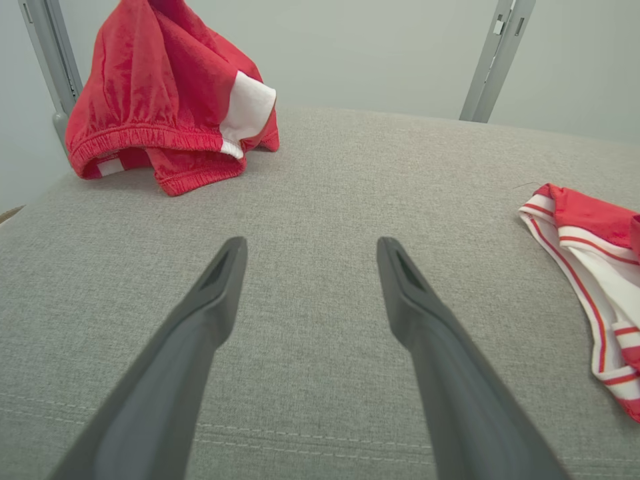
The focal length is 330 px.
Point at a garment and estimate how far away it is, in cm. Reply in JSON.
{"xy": [172, 114], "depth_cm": 26.3}
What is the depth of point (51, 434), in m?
0.173
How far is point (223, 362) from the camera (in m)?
0.192
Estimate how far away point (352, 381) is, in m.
0.191
